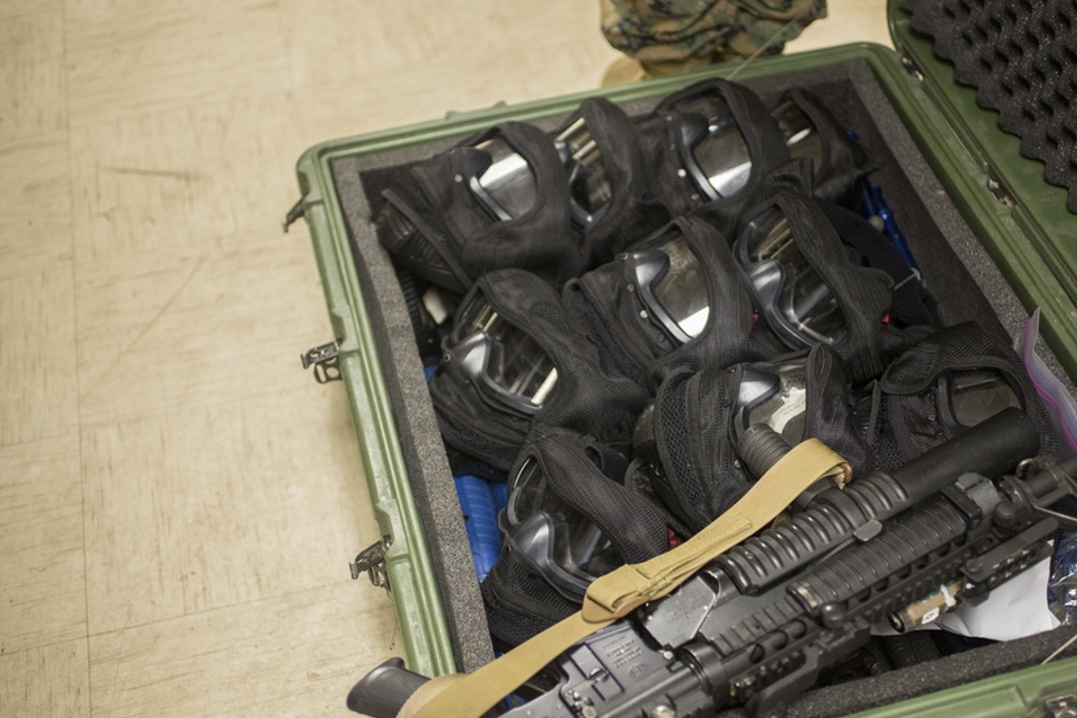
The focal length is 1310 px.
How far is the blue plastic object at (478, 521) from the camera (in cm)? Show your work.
Edges: (458, 476), (482, 581)
Actual size ≈ 14.2 cm
Size in pixels = sqrt((482 - 458)^2 + (581 - 476)^2) = 108 px
Depth = focal length * actual size / size in pixels = 1310 * 14.2 / 108 = 172.2 cm
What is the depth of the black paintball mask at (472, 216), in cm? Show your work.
Edges: (374, 214), (572, 214)
Actual size ≈ 27.3 cm
Size in pixels = 572 - 374 = 198 px
Depth = focal length * actual size / size in pixels = 1310 * 27.3 / 198 = 180.6 cm
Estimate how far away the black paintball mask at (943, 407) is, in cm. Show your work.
Edges: (855, 421), (1040, 399)
Actual size ≈ 22.6 cm
Size in pixels = sqrt((1040 - 855)^2 + (421 - 399)^2) = 186 px
Depth = focal length * actual size / size in pixels = 1310 * 22.6 / 186 = 159.2 cm
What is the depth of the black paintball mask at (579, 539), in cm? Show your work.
Edges: (492, 635), (671, 517)
Actual size ≈ 25.1 cm
Size in pixels = sqrt((671 - 492)^2 + (635 - 517)^2) = 214 px
Depth = focal length * actual size / size in pixels = 1310 * 25.1 / 214 = 153.6 cm
